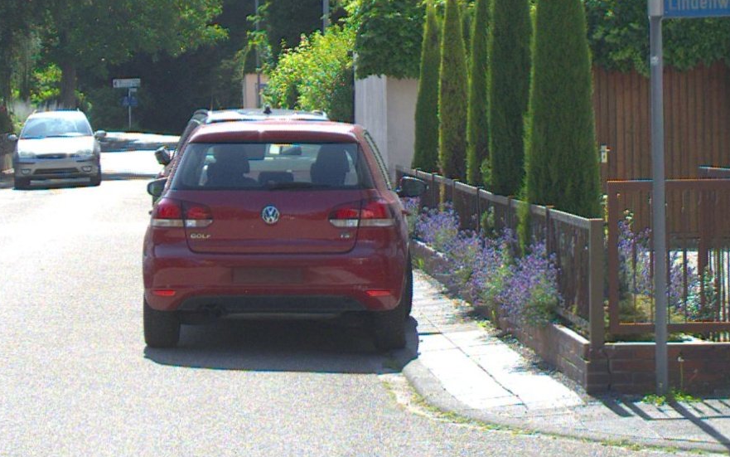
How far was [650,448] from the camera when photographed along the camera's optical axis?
13.6 meters

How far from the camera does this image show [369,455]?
43.1ft

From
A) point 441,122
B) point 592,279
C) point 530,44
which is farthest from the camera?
point 441,122

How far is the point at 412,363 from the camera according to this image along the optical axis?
59.5 ft

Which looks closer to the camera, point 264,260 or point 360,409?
point 360,409

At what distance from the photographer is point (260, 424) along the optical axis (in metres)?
14.4

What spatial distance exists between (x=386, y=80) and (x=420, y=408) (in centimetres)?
1471

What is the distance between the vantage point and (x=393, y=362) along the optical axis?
18155 mm

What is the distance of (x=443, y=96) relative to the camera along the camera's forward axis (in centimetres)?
2881

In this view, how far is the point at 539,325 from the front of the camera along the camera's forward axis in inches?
668

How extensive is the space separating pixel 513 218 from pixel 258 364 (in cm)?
317

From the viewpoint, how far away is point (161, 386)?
1631 centimetres

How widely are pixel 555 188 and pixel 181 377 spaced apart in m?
2.88

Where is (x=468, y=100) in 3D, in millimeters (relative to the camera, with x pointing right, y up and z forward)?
(883, 1081, 24345)

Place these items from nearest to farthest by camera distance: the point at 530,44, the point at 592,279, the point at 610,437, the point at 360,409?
the point at 610,437 < the point at 360,409 < the point at 592,279 < the point at 530,44

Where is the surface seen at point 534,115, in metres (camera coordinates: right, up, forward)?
(1.19, 0.79, 20.08)

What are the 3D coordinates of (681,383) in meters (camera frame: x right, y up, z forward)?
(1.67, -0.81, 15.18)

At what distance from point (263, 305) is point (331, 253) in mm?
566

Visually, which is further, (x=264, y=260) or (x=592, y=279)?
(x=264, y=260)

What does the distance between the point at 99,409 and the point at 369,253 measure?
354 cm

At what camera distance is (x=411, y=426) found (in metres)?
14.5

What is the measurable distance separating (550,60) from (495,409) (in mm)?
5412
